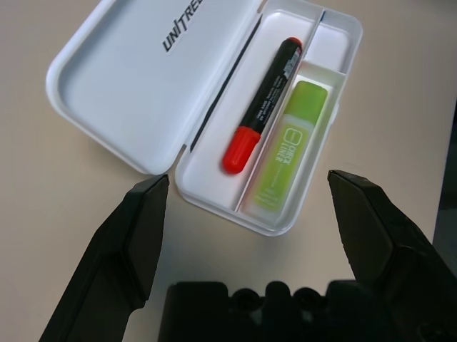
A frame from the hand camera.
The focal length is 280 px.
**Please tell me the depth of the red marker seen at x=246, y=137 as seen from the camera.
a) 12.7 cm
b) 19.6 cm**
b

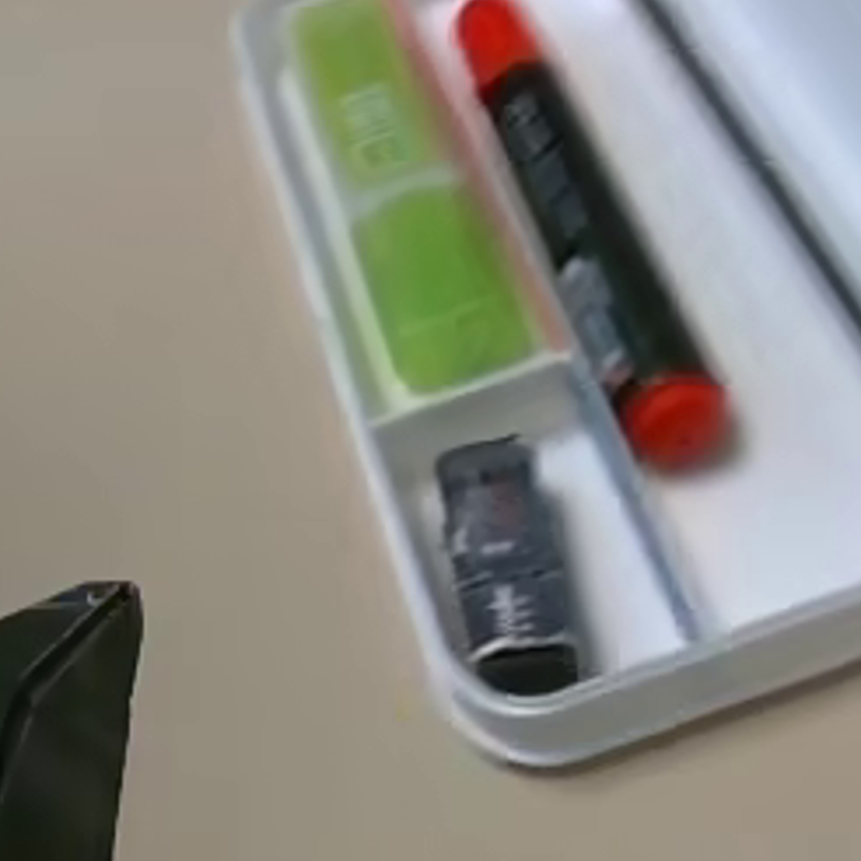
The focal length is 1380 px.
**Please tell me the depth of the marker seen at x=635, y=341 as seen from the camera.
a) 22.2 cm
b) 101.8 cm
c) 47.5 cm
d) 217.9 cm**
a

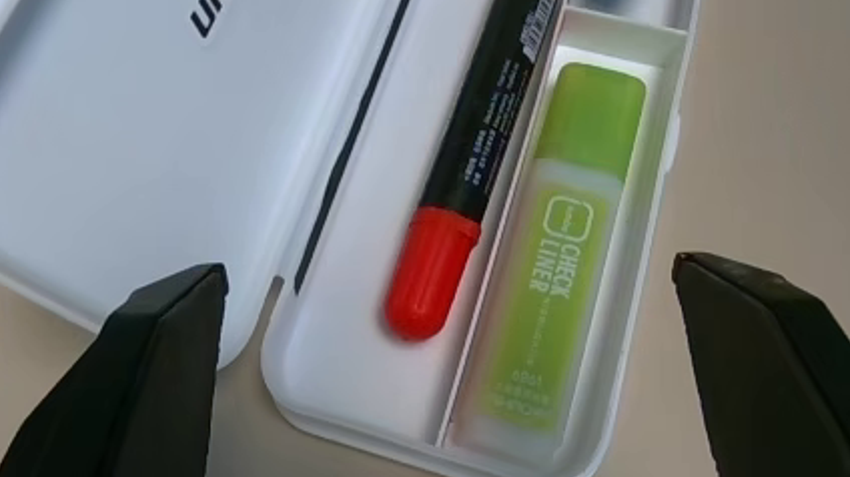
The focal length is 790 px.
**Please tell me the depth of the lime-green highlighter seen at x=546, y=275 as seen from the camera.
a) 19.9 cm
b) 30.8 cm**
a

